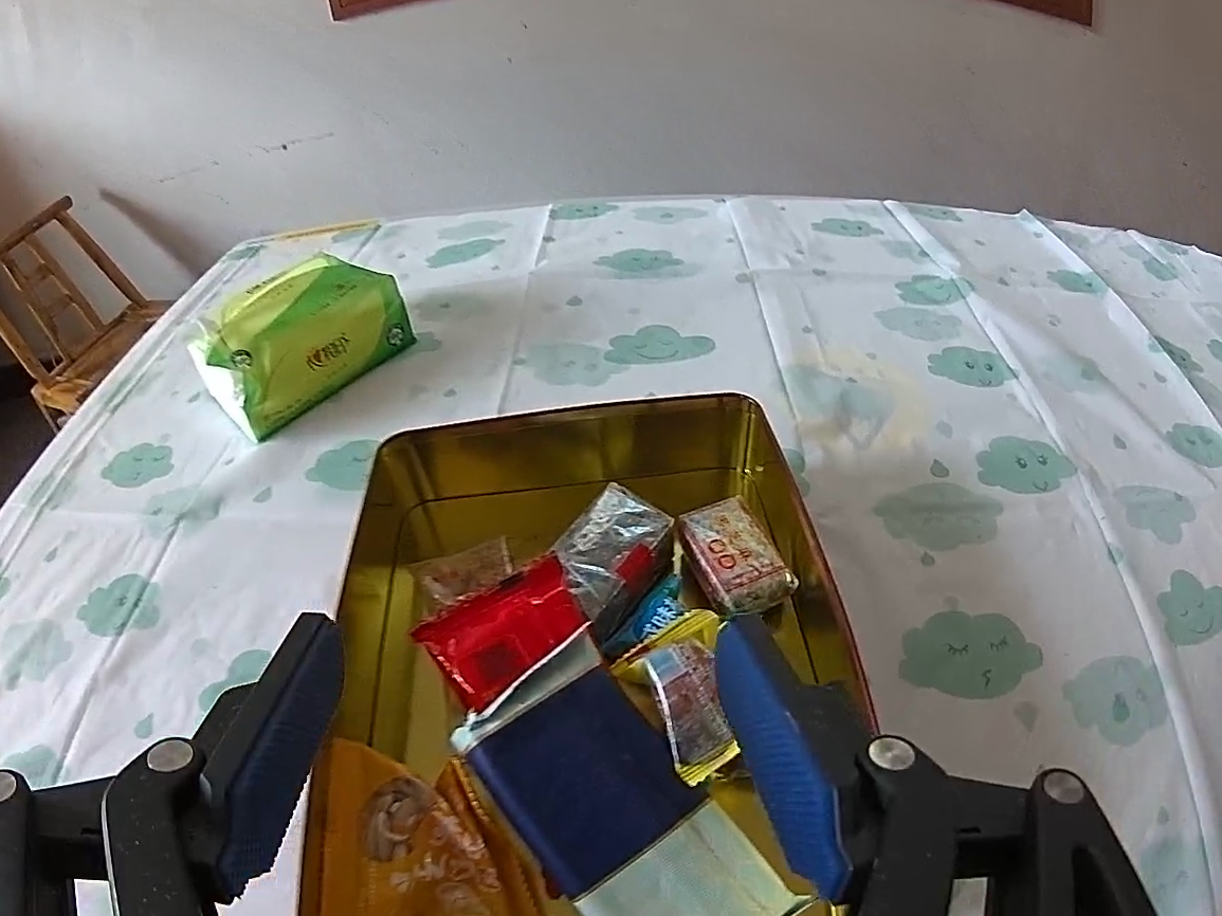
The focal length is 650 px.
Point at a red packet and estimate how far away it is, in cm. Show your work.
Position in the image: (487, 641)
Endpoints: (442, 671), (572, 599)
Size in the image = √((572 - 442)² + (671 - 599)²) = 149 px
True size ≈ 5.3 cm
Depth = focal length · true size / size in the image = 650 · 5.3 / 149 = 23.1 cm
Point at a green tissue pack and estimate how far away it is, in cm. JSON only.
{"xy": [298, 335], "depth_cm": 38.8}
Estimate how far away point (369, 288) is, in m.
0.41
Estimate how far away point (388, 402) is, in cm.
40.0
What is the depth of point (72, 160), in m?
1.27
